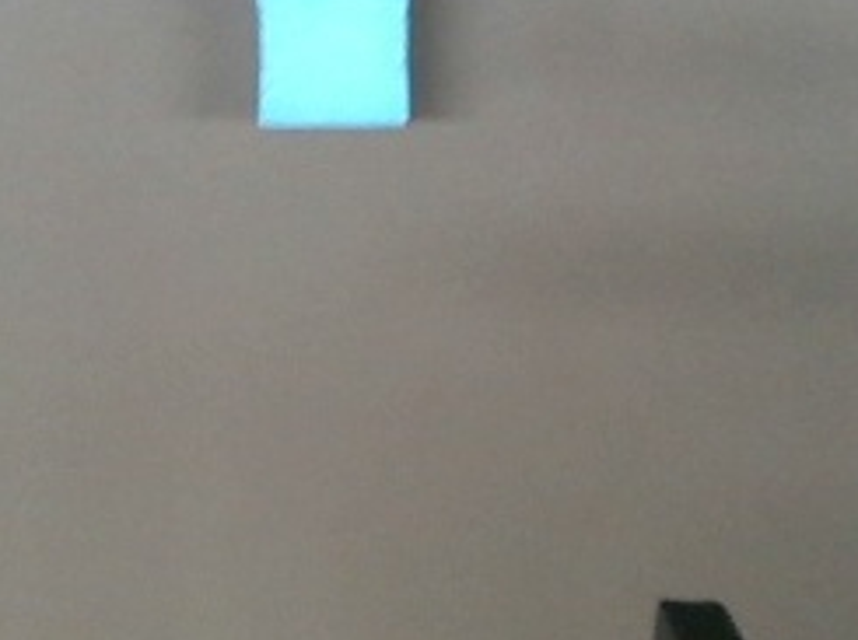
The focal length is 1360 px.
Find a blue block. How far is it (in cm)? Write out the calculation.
Location: (334, 19)
Opposite edges: (260, 45), (407, 45)
Span in pixels = 407 - 260 = 147 px
Real span ≈ 5.8 cm
Distance = focal length * real span / span in pixels = 1360 * 5.8 / 147 = 53.7 cm
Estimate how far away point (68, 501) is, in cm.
65.0
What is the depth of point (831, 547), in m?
0.644
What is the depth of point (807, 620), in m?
0.652
